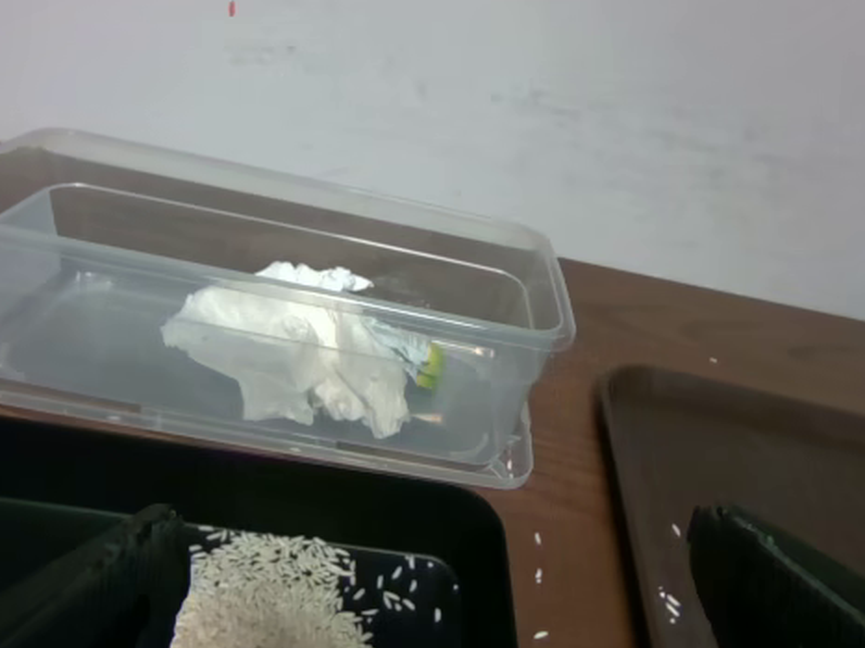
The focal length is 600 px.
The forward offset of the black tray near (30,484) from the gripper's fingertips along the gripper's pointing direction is 13.5 centimeters.
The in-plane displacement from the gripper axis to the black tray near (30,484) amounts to 18.0 centimeters to the left and 10.9 centimeters down.
